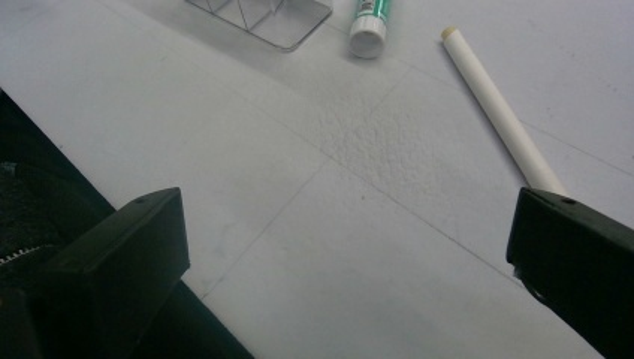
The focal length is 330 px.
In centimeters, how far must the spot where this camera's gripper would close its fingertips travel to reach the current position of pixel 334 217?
7.5

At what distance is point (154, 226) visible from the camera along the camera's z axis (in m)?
0.073

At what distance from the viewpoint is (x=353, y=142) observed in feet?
0.675

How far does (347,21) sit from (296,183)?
0.468 feet

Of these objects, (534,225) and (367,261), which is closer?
(534,225)

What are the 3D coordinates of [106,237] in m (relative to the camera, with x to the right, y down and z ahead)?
(-0.041, 0.011, 0.064)

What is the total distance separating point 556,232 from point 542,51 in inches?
8.19

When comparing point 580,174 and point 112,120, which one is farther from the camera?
point 112,120

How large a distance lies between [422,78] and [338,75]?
0.058 m

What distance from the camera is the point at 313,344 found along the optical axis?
0.523 ft

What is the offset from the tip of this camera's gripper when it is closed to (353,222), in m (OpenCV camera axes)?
(0.012, 0.018, 0.071)

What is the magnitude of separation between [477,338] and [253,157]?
0.157 meters

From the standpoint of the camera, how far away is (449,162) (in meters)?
0.194

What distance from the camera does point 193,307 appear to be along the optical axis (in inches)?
6.78

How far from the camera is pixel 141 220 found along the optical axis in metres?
0.070

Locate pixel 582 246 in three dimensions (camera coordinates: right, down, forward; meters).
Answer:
(0.057, 0.014, 0.069)

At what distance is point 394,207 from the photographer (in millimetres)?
185

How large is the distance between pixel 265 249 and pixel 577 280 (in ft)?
0.465

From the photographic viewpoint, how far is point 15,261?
0.168m

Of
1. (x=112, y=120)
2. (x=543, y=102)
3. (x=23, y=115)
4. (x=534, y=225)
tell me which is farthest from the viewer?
(x=23, y=115)

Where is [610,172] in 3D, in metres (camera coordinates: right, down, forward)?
(0.167, -0.004, 0.183)

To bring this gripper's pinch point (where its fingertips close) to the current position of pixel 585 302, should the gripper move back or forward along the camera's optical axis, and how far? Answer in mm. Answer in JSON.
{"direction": "back", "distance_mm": 44}

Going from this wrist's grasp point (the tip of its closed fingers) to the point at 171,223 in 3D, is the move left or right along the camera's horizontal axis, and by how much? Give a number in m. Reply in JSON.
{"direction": "left", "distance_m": 0.045}

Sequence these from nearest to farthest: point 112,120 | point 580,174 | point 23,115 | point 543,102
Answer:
point 580,174
point 543,102
point 112,120
point 23,115

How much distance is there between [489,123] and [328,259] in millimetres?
132

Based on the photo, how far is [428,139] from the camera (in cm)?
20.2

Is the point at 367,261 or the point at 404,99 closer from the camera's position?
the point at 367,261
